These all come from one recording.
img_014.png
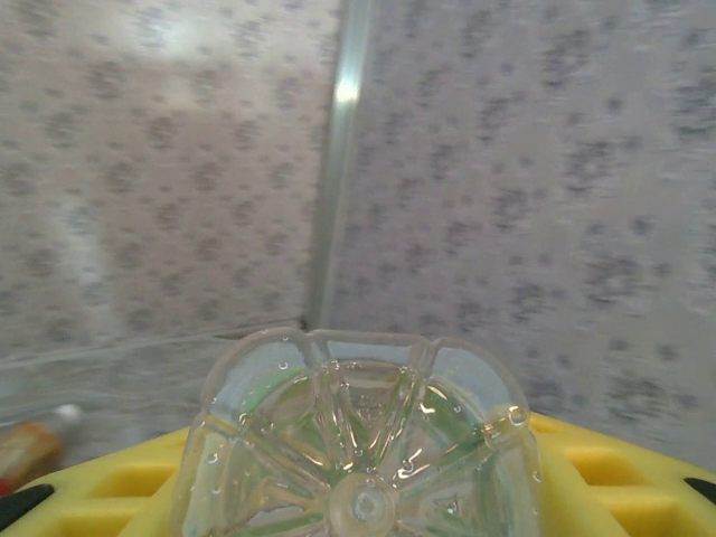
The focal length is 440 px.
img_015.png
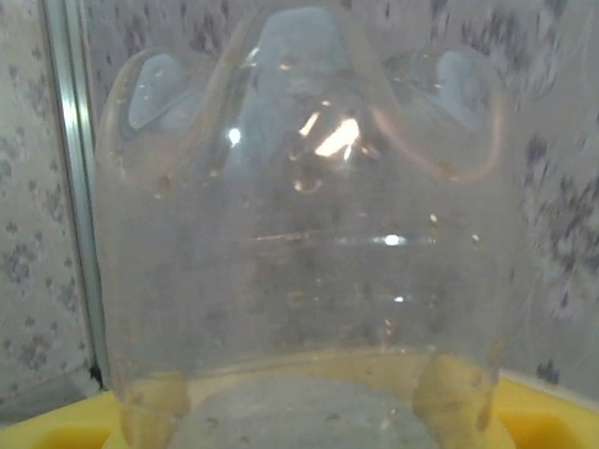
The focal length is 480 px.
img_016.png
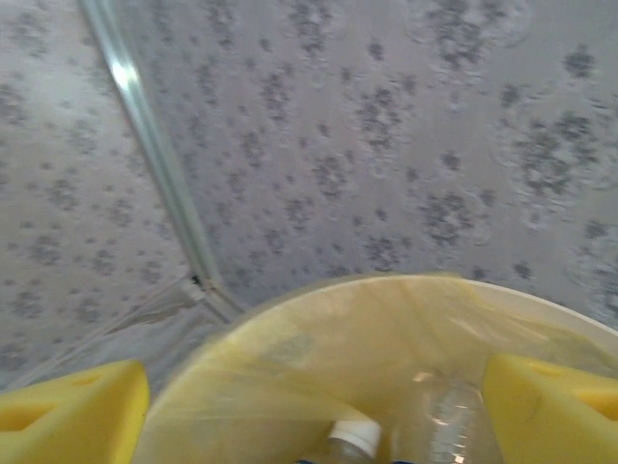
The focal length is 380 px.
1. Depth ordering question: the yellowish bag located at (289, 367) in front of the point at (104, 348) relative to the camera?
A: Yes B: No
A
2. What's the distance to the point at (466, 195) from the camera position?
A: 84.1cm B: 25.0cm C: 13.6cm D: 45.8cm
B
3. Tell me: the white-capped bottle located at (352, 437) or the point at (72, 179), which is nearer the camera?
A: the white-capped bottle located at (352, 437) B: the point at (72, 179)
A
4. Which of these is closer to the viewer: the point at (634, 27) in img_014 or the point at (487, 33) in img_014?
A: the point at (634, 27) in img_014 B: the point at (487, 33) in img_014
A
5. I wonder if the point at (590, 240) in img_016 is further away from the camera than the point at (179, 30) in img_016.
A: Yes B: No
B
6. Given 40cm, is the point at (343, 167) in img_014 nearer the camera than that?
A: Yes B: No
B
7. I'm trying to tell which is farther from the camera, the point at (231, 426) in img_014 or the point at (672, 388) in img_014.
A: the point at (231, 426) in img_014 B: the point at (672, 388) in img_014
B
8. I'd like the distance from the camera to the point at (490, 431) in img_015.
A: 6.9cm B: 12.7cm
A
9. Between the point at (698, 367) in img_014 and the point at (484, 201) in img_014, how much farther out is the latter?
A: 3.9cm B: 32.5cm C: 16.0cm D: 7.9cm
C
